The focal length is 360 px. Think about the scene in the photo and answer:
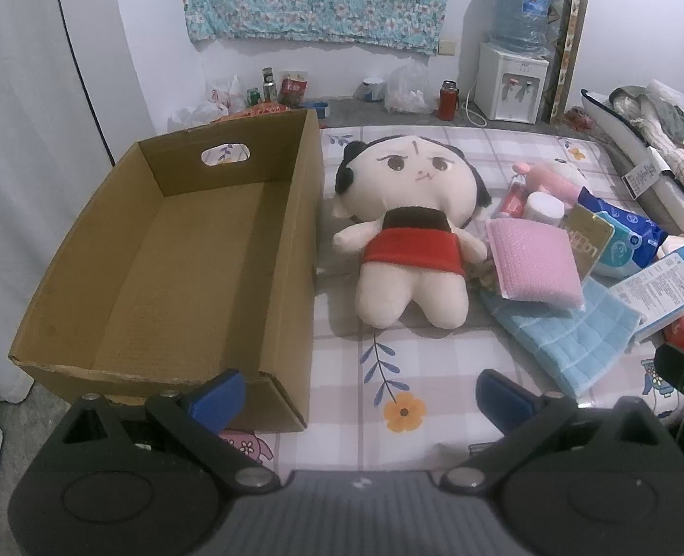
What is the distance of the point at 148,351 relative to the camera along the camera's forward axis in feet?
1.149

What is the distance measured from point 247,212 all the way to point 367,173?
204 millimetres

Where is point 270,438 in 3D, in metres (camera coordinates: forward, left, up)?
(0.278, 0.062, -0.135)

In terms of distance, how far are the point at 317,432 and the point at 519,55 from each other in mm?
1704

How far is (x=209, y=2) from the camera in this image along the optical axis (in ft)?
4.267

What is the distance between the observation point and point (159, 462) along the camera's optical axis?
0.192 feet

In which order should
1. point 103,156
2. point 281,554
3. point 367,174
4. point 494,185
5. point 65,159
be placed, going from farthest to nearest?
point 103,156
point 65,159
point 494,185
point 367,174
point 281,554

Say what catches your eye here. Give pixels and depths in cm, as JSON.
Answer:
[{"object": "light blue towel", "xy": [569, 340], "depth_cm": 29.3}, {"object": "cream plush doll", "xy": [405, 229], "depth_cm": 31.5}, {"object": "empty cardboard box", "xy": [164, 268], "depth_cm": 42.4}]

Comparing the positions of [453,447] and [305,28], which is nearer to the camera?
[453,447]

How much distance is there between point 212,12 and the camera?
52.86 inches

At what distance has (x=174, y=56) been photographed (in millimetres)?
1300

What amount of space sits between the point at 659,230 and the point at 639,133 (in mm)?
266

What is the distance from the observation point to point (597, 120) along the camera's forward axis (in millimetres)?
550

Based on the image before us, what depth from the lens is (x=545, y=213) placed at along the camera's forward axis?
0.348m

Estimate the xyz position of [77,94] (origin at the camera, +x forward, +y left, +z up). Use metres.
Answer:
(1.051, 1.117, 0.765)

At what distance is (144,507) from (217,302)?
35.2 cm

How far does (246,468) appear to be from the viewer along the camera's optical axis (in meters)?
0.062

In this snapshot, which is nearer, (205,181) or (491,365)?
(491,365)
